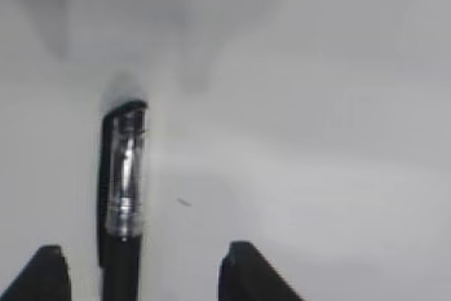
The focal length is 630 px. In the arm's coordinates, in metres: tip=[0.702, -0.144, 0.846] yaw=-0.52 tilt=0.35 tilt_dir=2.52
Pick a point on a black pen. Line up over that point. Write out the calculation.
Black pen: pixel (123, 127)
Spot straight below the gripper: (202, 153)
Gap right in the image ≈ -0.019 m
Gap up in the image ≈ 0.007 m
Image right, in the arm's axes = (cos(yaw), sin(yaw)) = (cos(-0.52), sin(-0.52)) = (0.868, -0.497)
Image up, in the arm's axes = (-sin(yaw), cos(yaw)) = (0.497, 0.868)
Move = gap right · image right + gap up · image up = -0.019 · (0.868, -0.497) + 0.007 · (0.497, 0.868) = (-0.013, 0.016) m
New position = tip + move = (0.702, -0.144) + (-0.013, 0.016) = (0.689, -0.128) m
Distance to move = √((-0.013)² + 0.016²) = 0.021 m
Lined up already (within 0.02 m)? 0.021 ≥ 0.02, so no
